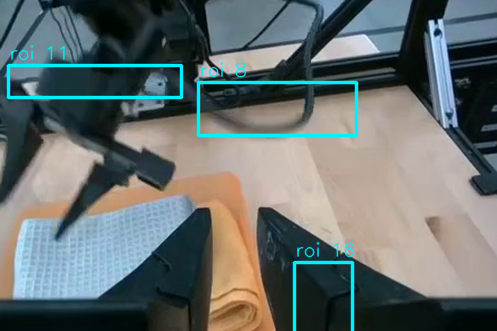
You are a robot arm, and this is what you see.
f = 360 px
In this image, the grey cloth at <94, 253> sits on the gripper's left.
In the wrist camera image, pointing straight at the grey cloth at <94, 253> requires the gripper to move down.
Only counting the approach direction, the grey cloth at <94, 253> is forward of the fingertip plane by 19.1 cm.
